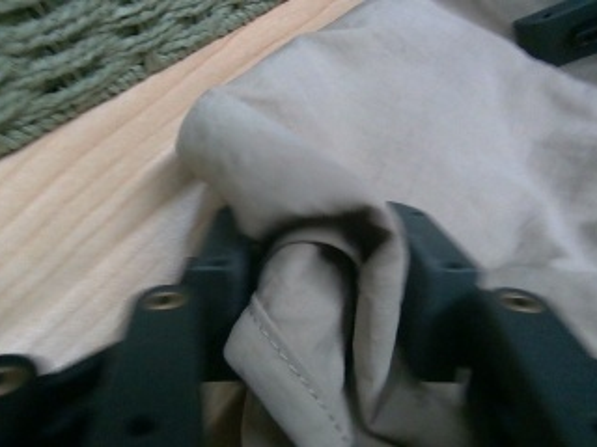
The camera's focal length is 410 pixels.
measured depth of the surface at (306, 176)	85 mm
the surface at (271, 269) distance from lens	82 mm
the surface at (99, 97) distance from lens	128 mm
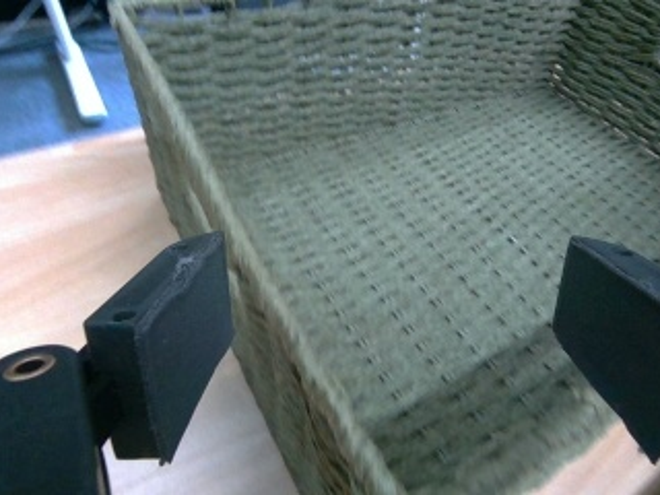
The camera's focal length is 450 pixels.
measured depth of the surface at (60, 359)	66 mm
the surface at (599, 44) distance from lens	375 mm
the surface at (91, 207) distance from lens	292 mm
